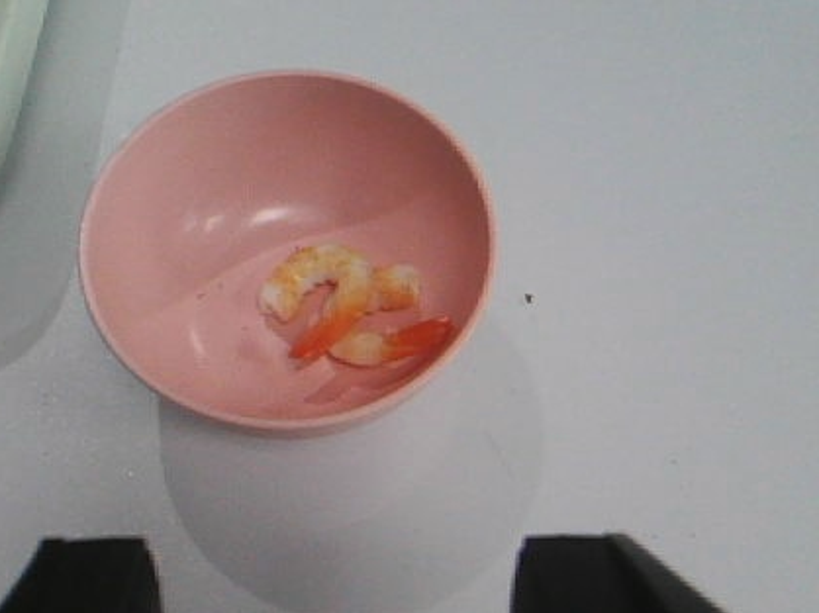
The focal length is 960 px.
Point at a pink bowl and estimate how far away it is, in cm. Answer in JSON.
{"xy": [269, 165], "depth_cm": 35.9}
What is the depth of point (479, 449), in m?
0.341
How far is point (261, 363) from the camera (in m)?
0.343
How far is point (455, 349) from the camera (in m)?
0.291
